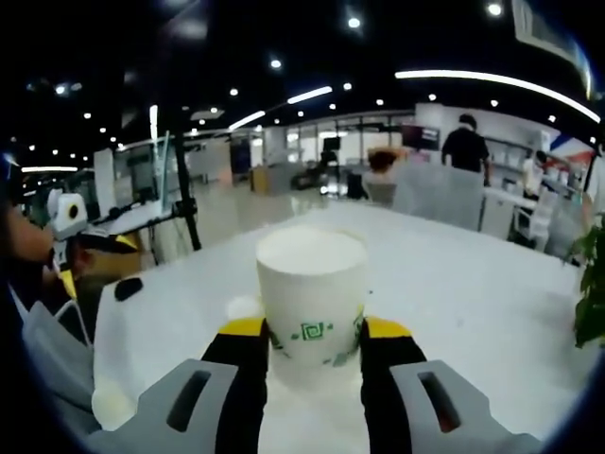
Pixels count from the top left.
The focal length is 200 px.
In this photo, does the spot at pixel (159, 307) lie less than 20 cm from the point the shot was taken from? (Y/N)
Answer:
N
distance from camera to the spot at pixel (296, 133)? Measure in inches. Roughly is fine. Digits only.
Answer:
204
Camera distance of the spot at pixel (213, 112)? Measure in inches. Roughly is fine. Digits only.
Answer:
164
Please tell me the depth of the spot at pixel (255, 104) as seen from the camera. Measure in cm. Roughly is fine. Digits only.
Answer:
436
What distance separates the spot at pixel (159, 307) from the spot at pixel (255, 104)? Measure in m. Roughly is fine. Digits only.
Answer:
5.44
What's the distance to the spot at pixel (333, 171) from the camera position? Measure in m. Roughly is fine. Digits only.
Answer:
4.83
